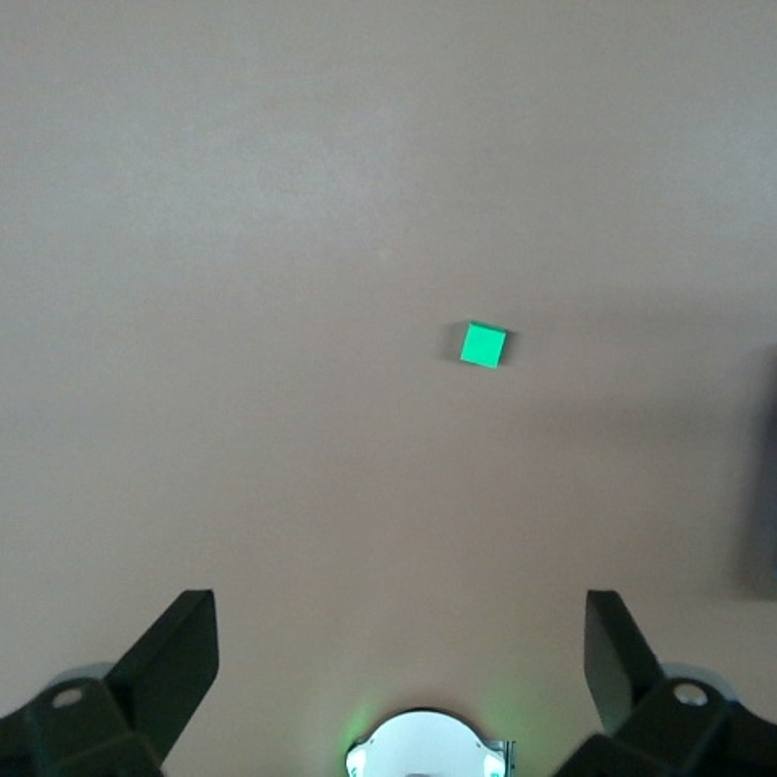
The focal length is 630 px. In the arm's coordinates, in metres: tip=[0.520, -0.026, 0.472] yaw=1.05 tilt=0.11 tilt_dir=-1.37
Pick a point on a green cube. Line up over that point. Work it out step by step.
Green cube: at (484, 343)
Going straight down, the gripper lands at: (470, 385)
Offset right in the picture ≈ 0.015 m
Offset up in the picture ≈ 0.041 m
Picture right, in the arm's axes = (cos(yaw), sin(yaw)) = (cos(1.05), sin(1.05)) = (0.498, 0.867)
Picture up, in the arm's axes = (-sin(yaw), cos(yaw)) = (-0.867, 0.498)
Move = offset right * picture right + offset up * picture up = 0.015 * (0.498, 0.867) + 0.041 * (-0.867, 0.498) = (-0.028, 0.033) m
Goal = tip + move = (0.520, -0.026) + (-0.028, 0.033) = (0.492, 0.007) m
Distance to move = sqrt((-0.028)^2 + 0.033^2) = 0.043 m
Lined up to begin with (within 0.02 m)? 0.043 >= 0.02, so no
